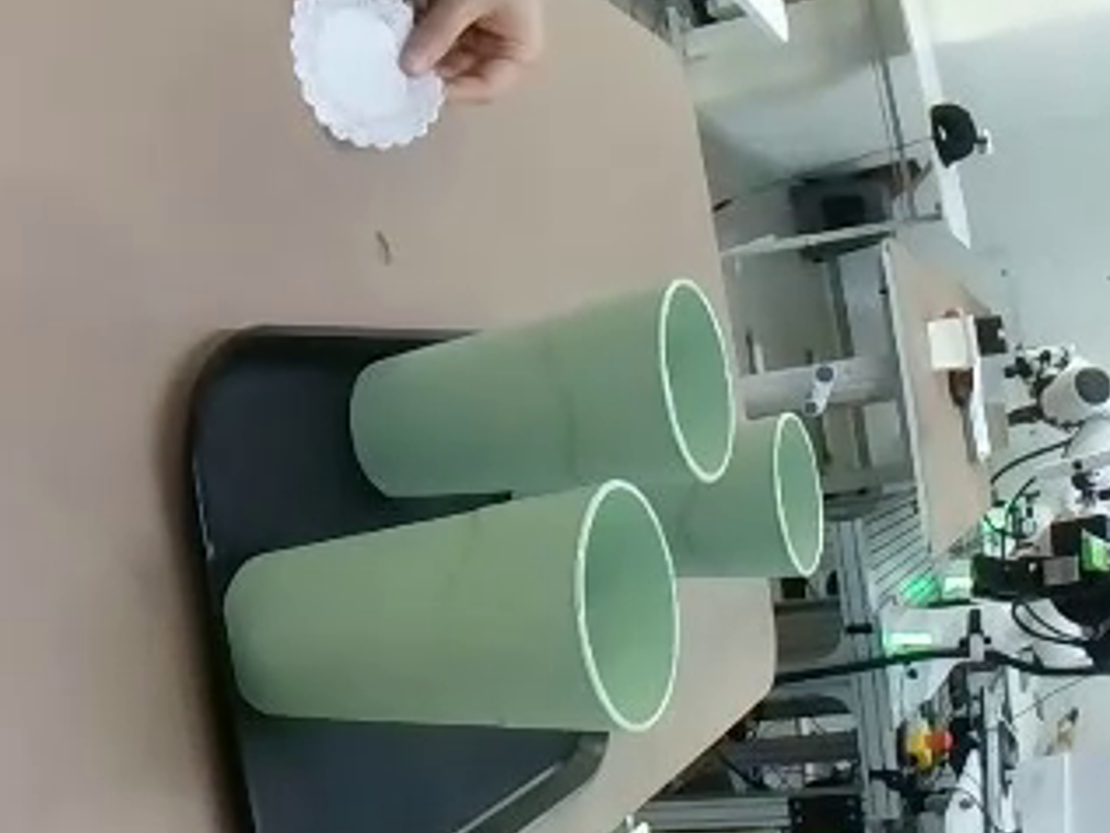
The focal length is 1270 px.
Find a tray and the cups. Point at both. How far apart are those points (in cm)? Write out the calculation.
Tray: at (397, 817), depth ≈ 56.5 cm
Cups: at (453, 607), depth ≈ 41.7 cm
Gap in the image plane ≈ 12.1 cm
Depth gap = 56.5 - 41.7 = 14.8 cm
Straight-line distance = √(gap in the image plane² + depth gap²) = √(12.1² + 14.8²) = 19.1 cm
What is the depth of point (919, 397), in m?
2.301
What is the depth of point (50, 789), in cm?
38.9
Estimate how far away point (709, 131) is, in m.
4.441
